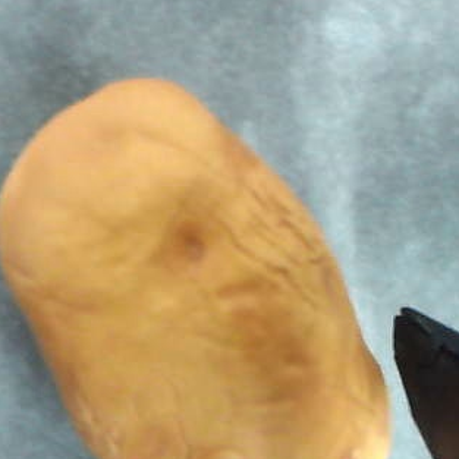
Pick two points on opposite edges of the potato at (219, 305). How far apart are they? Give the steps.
Physical span: about 5.6 cm
Edge pixels: (57, 382), (331, 253)
Span in the image = sqrt((331 - 57)^2 + (382 - 253)^2) = 303 px
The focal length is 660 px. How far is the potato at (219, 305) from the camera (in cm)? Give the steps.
Depth = focal length * physical span / span in the image = 660 * 5.6 / 303 = 12.2 cm
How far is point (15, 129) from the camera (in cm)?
16.1
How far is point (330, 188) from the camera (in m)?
0.170
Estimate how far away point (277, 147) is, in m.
0.168
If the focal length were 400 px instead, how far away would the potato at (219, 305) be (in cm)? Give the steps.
Depth = focal length * physical span / span in the image = 400 * 5.6 / 303 = 7.4 cm
